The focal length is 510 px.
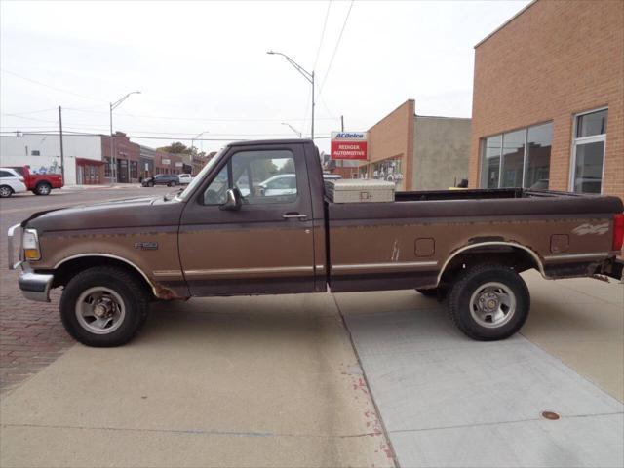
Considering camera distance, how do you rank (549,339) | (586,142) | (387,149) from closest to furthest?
(549,339)
(586,142)
(387,149)

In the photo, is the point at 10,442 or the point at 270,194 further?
the point at 270,194

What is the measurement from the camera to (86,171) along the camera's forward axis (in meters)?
59.2

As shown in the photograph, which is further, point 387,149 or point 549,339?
point 387,149

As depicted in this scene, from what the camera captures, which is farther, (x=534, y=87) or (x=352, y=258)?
(x=534, y=87)

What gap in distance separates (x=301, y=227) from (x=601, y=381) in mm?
2783

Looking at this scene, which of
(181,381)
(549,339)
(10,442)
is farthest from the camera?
(549,339)

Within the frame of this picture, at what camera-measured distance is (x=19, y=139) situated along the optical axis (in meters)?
63.2

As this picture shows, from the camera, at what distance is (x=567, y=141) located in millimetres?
9914

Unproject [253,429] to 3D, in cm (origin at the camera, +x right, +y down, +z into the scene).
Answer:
(-40, 133, 343)

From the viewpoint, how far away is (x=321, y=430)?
3.44 m

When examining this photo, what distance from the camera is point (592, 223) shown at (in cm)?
491

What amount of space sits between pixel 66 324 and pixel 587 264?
5.12m

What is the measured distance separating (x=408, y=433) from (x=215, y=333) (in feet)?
8.65

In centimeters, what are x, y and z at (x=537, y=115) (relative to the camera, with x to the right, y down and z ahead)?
(495, -260, 1110)

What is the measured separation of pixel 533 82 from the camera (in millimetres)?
11211

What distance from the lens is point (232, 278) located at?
483cm

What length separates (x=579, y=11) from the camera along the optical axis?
9.41 metres

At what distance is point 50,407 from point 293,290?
2.25 metres

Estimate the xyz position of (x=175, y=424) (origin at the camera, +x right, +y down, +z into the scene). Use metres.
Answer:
(-0.94, 1.31, 3.49)

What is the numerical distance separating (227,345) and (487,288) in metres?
2.65

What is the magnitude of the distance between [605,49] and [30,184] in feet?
108

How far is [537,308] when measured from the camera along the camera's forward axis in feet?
20.0
